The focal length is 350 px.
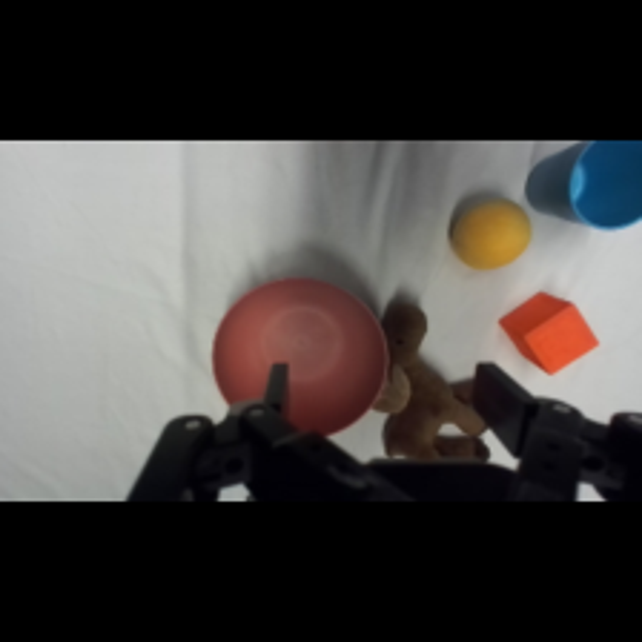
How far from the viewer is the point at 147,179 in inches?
13.94

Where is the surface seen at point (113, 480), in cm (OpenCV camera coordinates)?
(-28.2, 21.0, 46.8)

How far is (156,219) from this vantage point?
0.37 meters

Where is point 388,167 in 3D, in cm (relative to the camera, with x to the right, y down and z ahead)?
(6.7, -15.9, 34.9)

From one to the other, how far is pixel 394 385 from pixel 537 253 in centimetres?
21.3

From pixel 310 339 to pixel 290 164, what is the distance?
186 millimetres

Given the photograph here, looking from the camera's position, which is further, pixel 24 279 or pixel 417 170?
pixel 24 279

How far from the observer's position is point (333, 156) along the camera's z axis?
13.63 inches

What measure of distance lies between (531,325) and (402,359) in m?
0.14

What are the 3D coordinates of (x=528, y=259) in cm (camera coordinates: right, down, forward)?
(22.4, -7.2, 37.7)

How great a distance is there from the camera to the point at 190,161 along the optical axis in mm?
349

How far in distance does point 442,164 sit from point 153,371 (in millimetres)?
398

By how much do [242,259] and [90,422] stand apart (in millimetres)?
294

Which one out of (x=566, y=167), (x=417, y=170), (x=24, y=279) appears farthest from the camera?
(x=24, y=279)

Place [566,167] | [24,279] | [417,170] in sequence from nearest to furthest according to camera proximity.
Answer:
1. [566,167]
2. [417,170]
3. [24,279]

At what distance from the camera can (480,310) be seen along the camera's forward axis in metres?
0.39

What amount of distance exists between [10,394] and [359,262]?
45.9 centimetres

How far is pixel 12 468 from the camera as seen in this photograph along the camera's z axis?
464 mm

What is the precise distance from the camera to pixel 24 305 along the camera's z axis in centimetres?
39.6

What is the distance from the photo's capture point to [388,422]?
431 mm

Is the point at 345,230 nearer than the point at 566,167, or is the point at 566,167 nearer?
the point at 566,167

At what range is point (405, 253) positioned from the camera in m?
0.38

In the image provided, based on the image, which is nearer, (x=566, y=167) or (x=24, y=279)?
(x=566, y=167)
